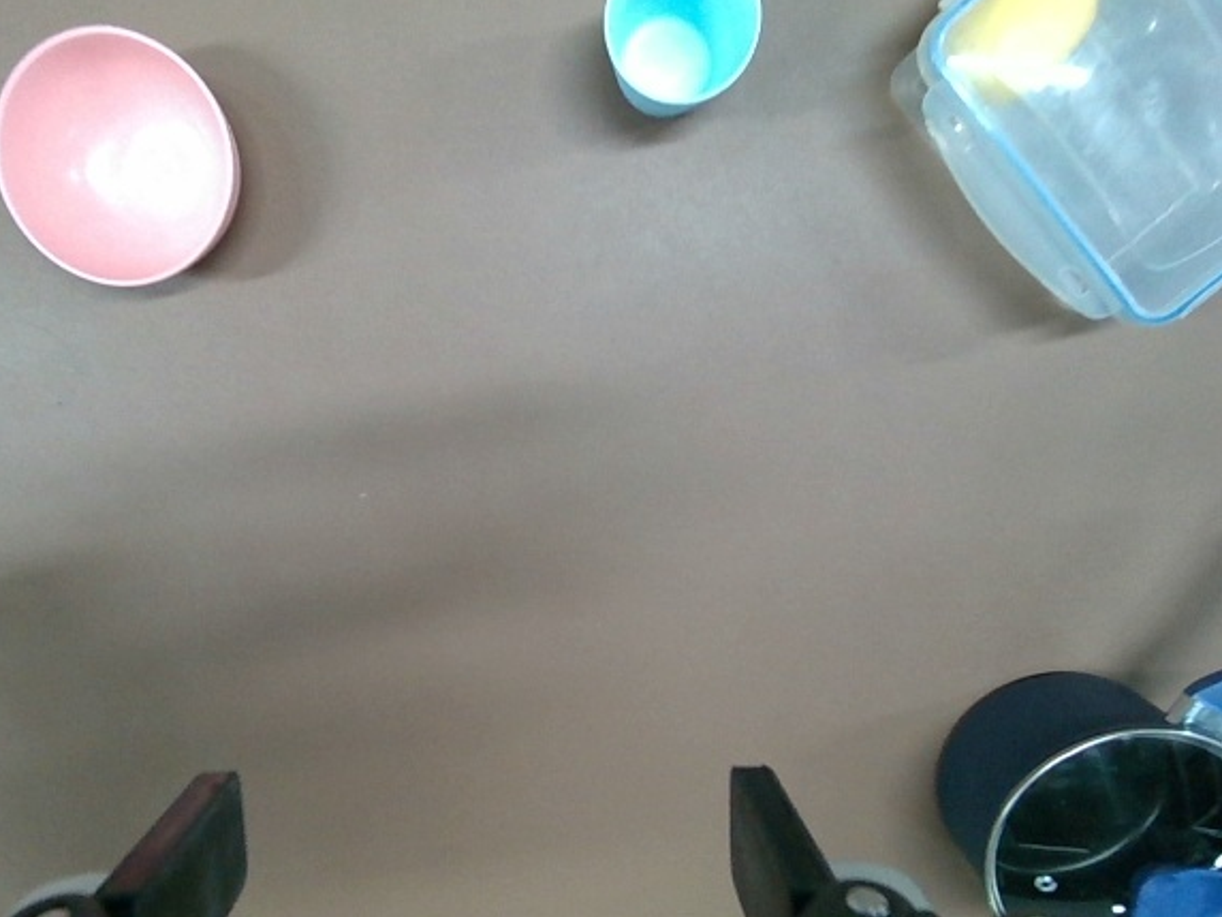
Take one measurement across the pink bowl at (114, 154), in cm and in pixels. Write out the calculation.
Physical span ~ 13.4 cm
Edge pixels: (19, 227), (205, 88)
Span in pixels = sqrt((205 - 19)**2 + (227 - 88)**2) = 232 px
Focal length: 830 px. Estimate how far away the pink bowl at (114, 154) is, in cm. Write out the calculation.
Distance from the camera = focal length * physical span / span in pixels = 830 * 13.4 / 232 = 47.9 cm
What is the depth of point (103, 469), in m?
0.55
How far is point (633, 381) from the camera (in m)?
0.52
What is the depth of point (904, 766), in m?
0.57
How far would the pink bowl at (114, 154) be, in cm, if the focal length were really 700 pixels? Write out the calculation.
Distance from the camera = focal length * physical span / span in pixels = 700 * 13.4 / 232 = 40.4 cm
